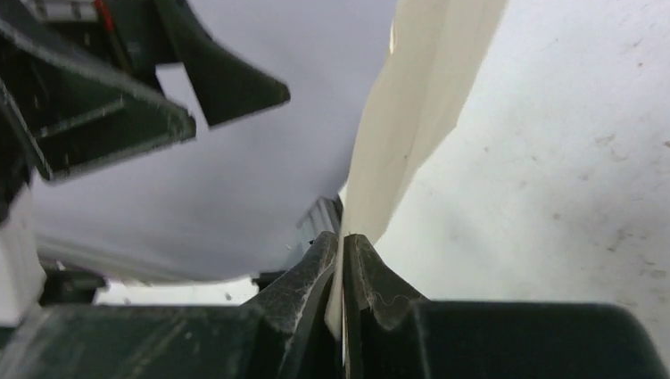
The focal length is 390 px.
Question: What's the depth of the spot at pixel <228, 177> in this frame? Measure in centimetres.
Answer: 72.0 cm

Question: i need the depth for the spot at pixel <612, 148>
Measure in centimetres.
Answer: 35.6 cm

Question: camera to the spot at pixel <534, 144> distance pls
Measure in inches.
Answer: 16.9 in

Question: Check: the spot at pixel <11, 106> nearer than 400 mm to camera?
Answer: Yes

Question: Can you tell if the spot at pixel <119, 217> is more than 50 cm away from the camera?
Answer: Yes

